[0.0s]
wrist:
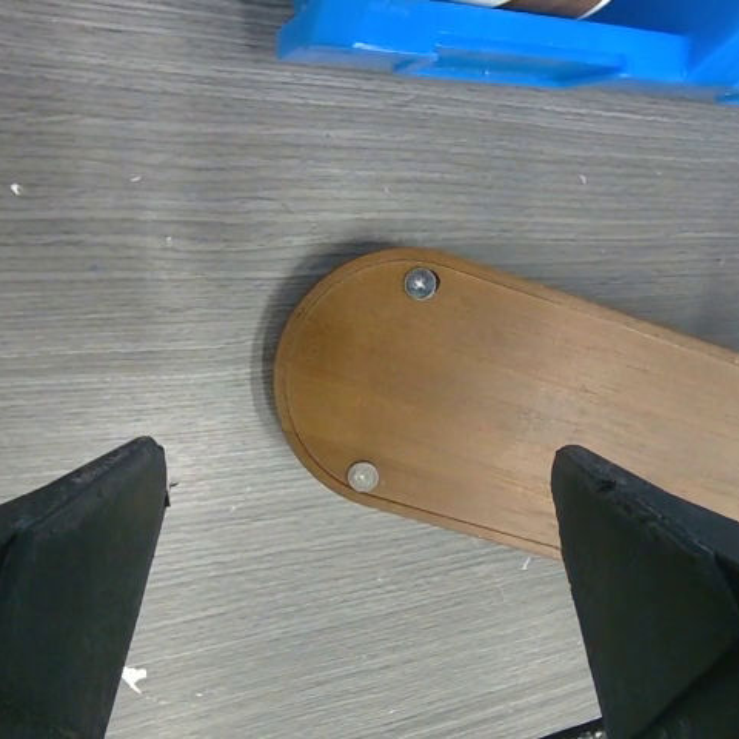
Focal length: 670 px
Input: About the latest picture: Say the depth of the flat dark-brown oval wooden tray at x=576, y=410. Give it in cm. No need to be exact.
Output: Maybe 25 cm.
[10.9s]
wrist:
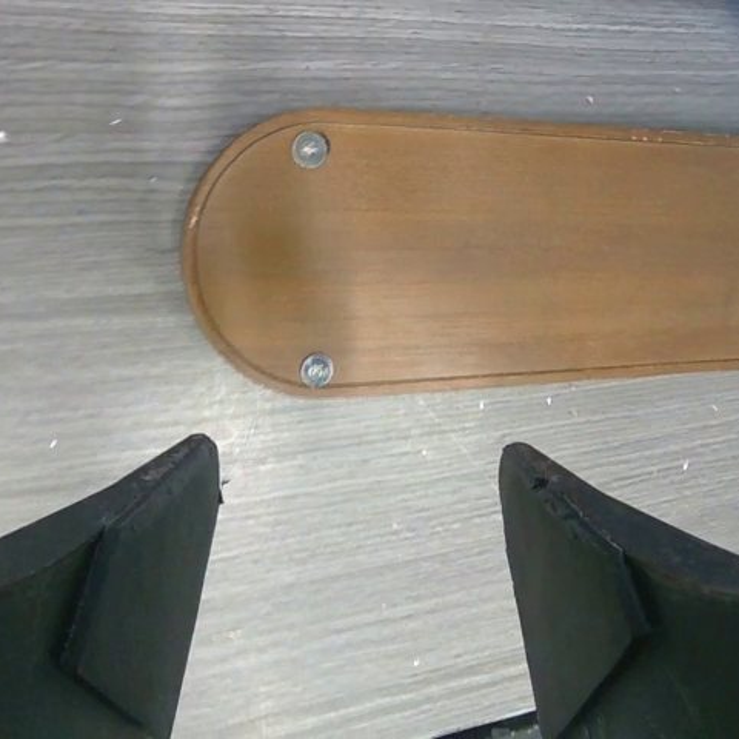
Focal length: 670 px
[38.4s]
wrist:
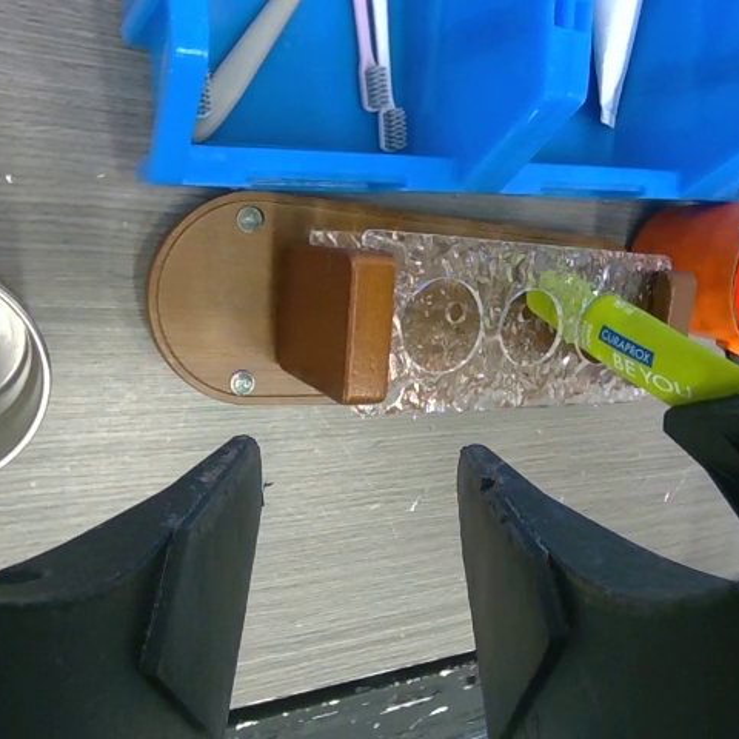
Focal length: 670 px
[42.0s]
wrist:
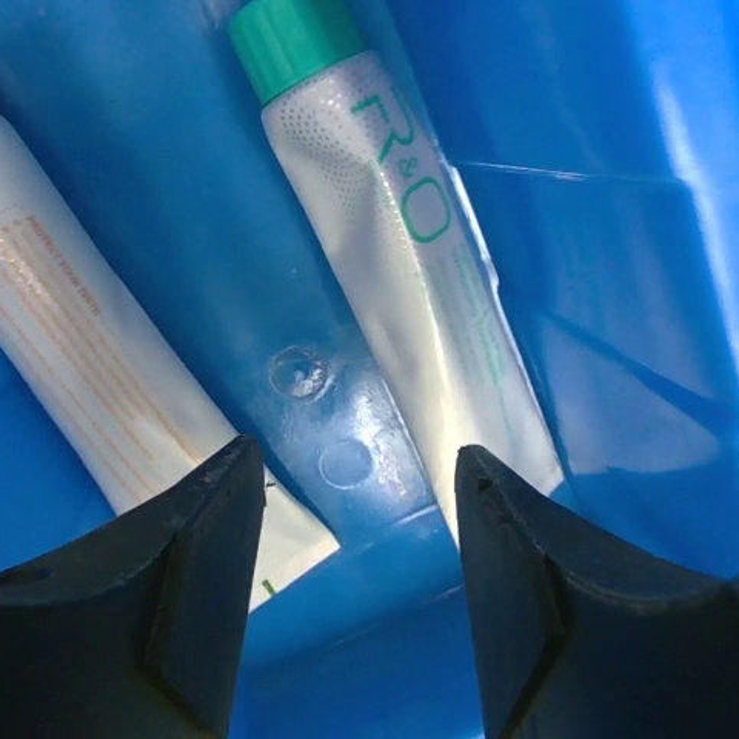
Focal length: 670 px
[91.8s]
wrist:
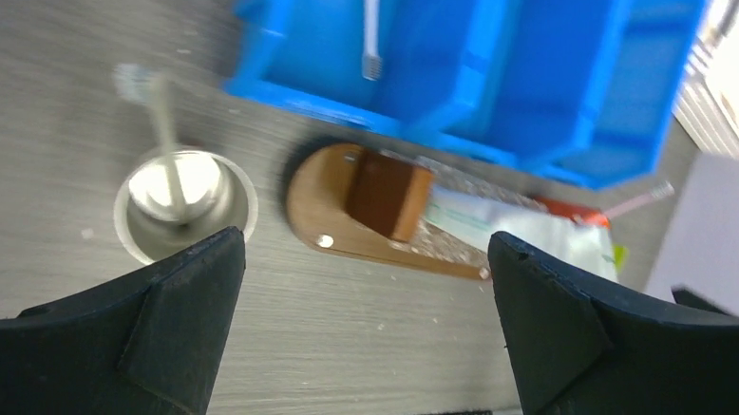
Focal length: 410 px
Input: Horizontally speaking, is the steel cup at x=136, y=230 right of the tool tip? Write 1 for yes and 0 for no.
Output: 0
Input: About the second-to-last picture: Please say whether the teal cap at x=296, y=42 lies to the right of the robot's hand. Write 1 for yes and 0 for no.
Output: 0
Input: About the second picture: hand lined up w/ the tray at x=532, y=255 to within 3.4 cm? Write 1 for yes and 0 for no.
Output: 0
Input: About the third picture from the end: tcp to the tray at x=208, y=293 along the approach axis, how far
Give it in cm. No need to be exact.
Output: 14 cm ahead.
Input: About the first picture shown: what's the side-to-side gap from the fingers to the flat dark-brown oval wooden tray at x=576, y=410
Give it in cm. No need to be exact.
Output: Around 8 cm right.
